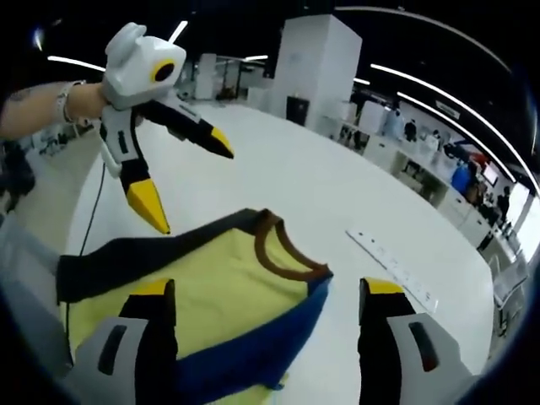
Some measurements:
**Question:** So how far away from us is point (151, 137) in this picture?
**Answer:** Somewhere near 0.659 meters.

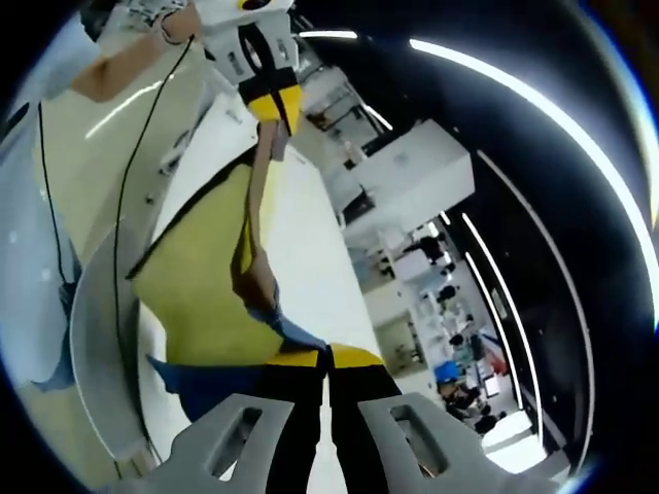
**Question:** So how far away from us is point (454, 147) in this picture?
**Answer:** Somewhere near 2.517 meters.

